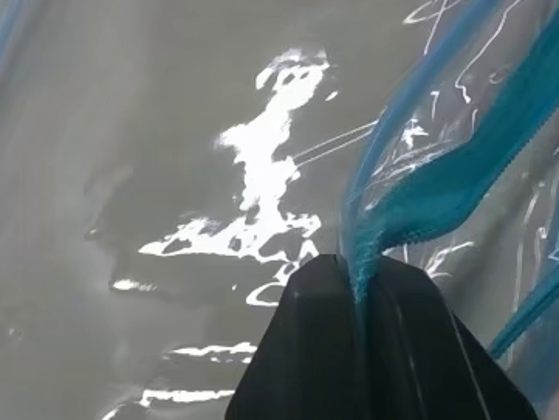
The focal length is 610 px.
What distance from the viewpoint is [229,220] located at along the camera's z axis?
12.6 cm

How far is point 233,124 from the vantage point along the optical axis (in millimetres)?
134

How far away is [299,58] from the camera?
0.130m

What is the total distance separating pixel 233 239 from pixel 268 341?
54 millimetres

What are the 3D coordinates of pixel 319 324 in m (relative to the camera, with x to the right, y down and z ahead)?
(0.005, 0.013, 0.070)

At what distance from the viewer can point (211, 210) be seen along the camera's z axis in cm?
12.9

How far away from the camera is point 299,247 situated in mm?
113

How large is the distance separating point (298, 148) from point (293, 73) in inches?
0.71

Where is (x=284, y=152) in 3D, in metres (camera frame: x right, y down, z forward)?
(0.001, -0.012, 0.124)

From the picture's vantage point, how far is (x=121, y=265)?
136 mm

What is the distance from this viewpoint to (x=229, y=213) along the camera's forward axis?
126 millimetres

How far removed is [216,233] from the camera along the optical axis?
0.414 ft

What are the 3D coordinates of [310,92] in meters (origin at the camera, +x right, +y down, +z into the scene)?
(0.006, -0.024, 0.126)

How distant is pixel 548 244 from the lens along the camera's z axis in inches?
3.78
